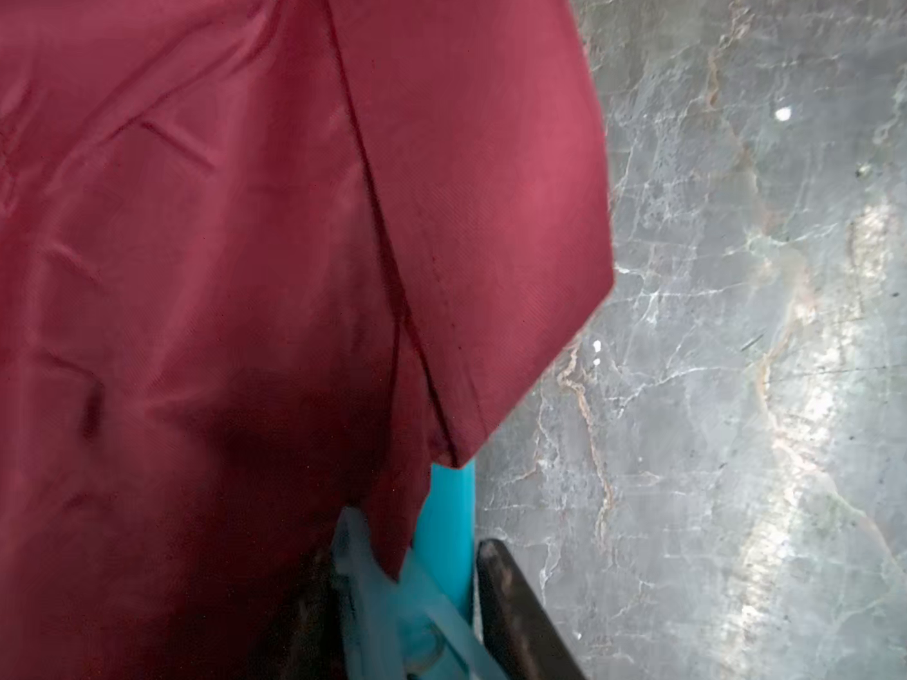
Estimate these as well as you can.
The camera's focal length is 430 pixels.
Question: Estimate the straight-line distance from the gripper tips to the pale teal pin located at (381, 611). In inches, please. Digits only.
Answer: 0.9

